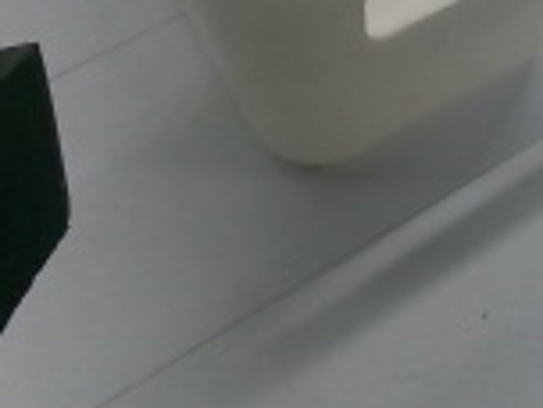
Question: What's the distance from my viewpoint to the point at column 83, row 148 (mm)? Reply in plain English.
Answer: About 222 mm from the camera.

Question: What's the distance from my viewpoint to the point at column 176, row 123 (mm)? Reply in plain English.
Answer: About 220 mm from the camera.

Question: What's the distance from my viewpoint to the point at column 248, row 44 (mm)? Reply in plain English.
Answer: About 148 mm from the camera.

